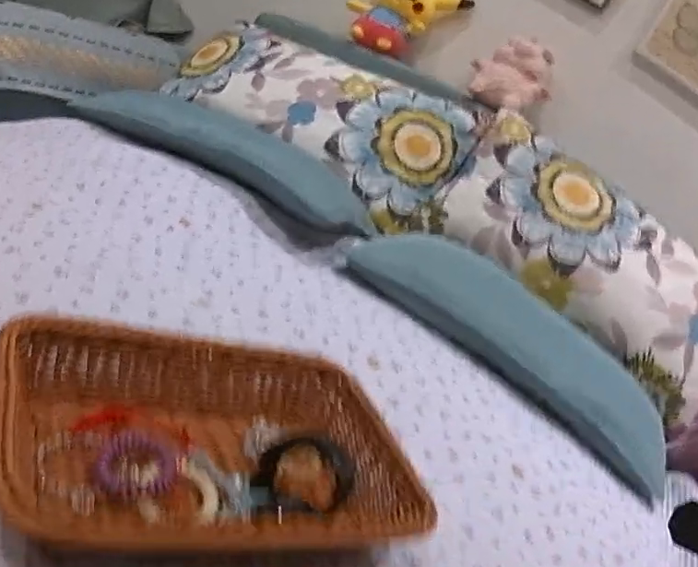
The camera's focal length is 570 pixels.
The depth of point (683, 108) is 46.7 inches.
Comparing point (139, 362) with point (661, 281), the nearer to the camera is point (139, 362).
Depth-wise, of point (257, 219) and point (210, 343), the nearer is point (210, 343).
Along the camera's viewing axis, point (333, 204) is 36.7 inches out.
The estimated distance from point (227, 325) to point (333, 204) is 14.6 inches.
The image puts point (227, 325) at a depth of 24.6 inches.
